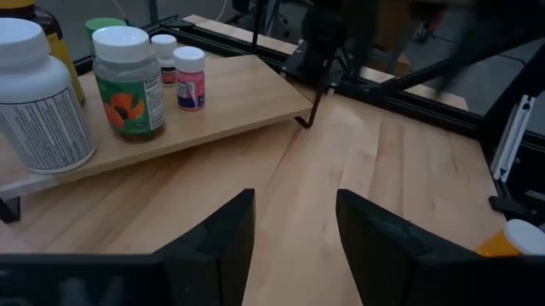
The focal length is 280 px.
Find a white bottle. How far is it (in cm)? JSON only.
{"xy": [43, 123], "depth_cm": 23.5}
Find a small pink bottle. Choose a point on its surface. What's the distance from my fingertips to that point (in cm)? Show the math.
Where the fingertips would meet: pixel (299, 203), depth ≈ 11.0 cm
Small pink bottle: pixel (188, 54), depth ≈ 34.2 cm
Ahead = object depth − fingertip depth = 34.2 − 11.0 = 23.2 cm
Right of the fingertips ≈ -11.7 cm
Down from the fingertips ≈ -14.5 cm
Straight-line distance = √(ahead² + right² + down²) = √(23.2² + (-11.7)² + (-14.5)²) = 29.8 cm
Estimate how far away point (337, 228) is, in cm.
33.7
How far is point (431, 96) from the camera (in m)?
0.628
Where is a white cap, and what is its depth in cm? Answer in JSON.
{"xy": [23, 41], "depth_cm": 20.2}
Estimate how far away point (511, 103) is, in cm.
47.8
